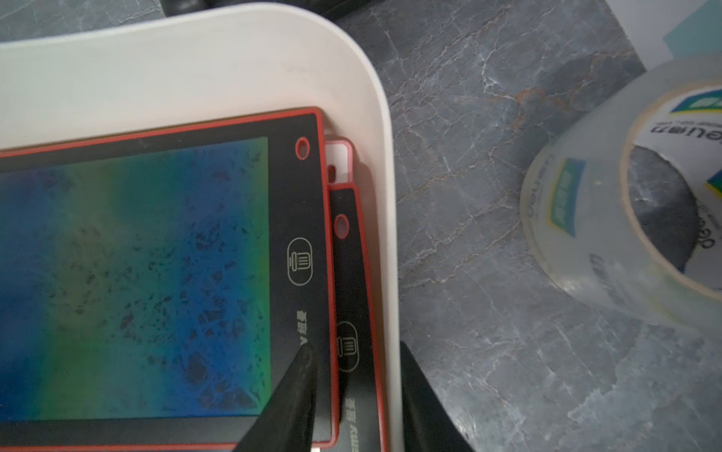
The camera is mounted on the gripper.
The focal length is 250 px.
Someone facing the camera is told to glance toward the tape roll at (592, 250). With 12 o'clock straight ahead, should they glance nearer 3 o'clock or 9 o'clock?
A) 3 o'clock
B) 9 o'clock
B

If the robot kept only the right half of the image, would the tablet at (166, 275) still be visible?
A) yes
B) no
B

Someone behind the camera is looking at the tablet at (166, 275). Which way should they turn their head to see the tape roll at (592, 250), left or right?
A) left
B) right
B

